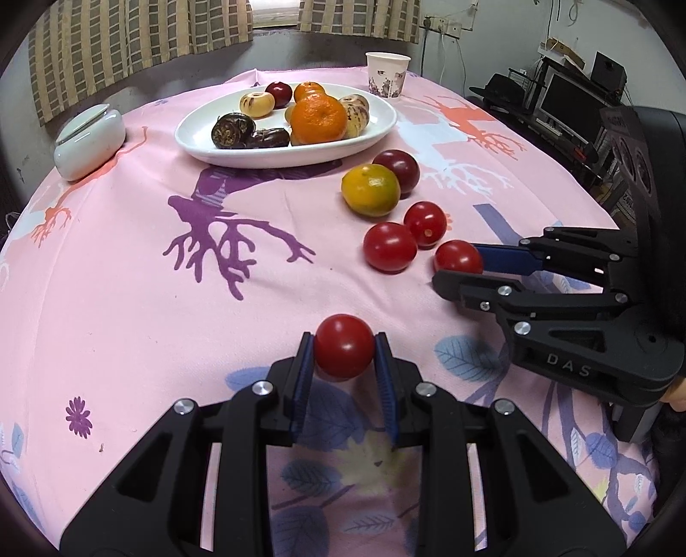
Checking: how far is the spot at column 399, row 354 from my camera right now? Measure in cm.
Close to 12.9 cm.
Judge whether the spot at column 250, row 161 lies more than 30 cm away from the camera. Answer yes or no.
No.
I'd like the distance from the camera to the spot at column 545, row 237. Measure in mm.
It's about 136 mm away.
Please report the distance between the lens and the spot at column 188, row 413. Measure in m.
That's 0.060 m.
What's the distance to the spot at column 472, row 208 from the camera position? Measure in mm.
209 mm from the camera.
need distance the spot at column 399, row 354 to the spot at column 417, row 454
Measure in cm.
Straight line: 5.3 cm.
